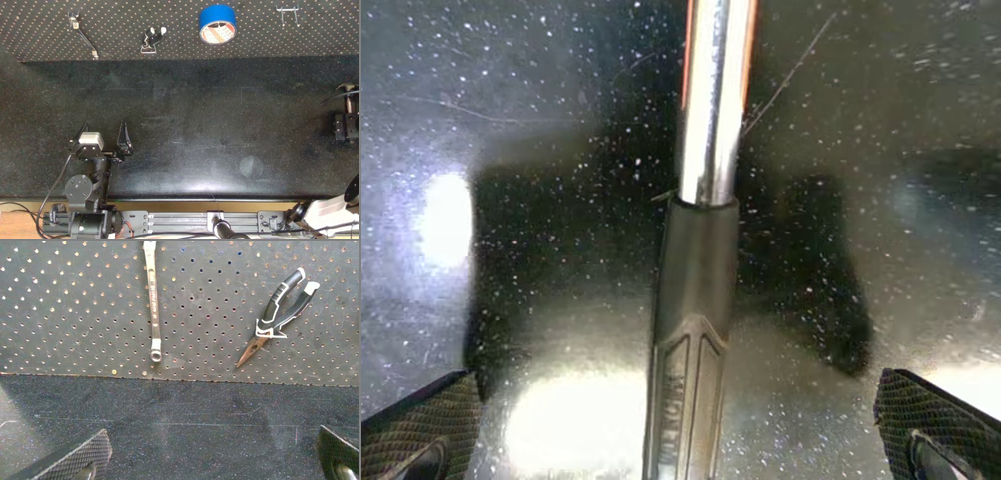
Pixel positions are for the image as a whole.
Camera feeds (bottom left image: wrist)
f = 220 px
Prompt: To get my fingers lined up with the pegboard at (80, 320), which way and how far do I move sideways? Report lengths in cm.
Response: 20.7 centimeters left

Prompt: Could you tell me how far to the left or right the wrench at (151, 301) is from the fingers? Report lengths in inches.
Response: 3.6 inches left

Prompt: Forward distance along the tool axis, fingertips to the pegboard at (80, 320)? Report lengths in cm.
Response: 25.0 centimeters

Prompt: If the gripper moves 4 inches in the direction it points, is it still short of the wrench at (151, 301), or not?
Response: yes

